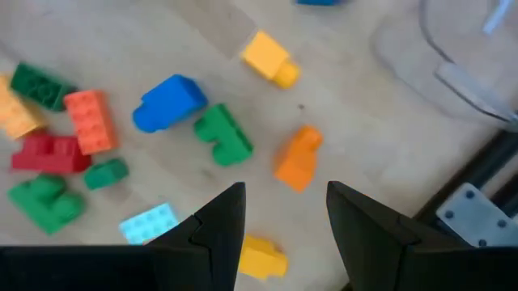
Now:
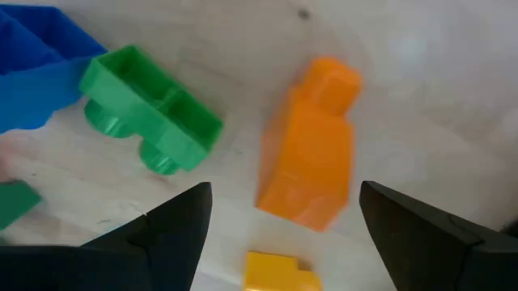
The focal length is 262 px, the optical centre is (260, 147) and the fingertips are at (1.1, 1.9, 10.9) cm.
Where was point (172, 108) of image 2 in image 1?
[236, 133]
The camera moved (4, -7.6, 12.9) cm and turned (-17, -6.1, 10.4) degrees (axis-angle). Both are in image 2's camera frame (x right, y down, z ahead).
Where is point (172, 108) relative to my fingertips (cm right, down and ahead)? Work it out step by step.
Same point in image 1: (236, 133)
Lens distortion: small
With the camera's turn undone = (236, 133) rotated by (17, 6.1, -10.4) degrees = (254, 54)
Shift in x = 254 − 172 = 82 px
Pixels from centre = 254 − 260 = -6 px
Depth = (focal length × move right − pixels from centre × move ahead) / shift = (262 × 4 − (-6) × 12.9) / 82 = (1048 − (-77.4)) / 82 = 1125.4 / 82 = 13.7 cm
Right of the camera = (x − centre x) × depth / focal length = (172 − 260) × 13.7 / 262 = -4.6 cm
Down from the camera = (y − centre y) × depth / focal length = (108 − 147) × 13.7 / 262 = -2.0 cm
From the fingertips = (right, down, depth) − fingertips = (-4.6, -2.0, 13.7) − (1.1, 1.9, 10.9) = (-5.7, -3.9, 2.8) cm
If I closed now, would that point be between the fingertips? no
